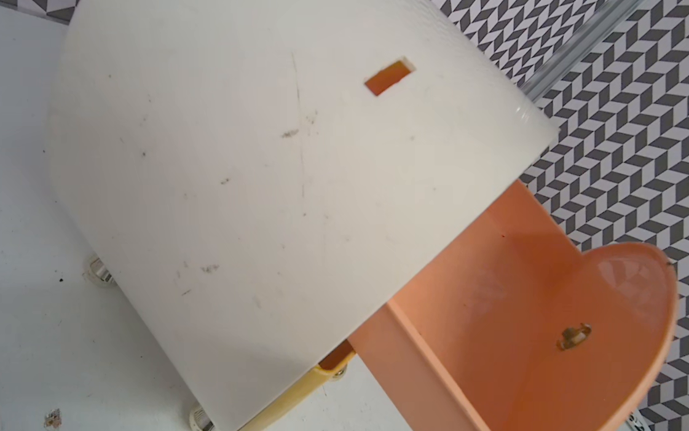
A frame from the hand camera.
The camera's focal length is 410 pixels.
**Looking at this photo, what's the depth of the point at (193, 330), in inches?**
6.6 inches

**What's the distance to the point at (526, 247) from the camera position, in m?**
0.295 meters

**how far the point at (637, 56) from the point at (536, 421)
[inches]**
31.5 inches

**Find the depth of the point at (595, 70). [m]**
0.826 meters

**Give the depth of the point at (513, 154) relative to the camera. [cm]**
16.3 centimeters

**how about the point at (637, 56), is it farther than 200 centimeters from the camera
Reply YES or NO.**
NO

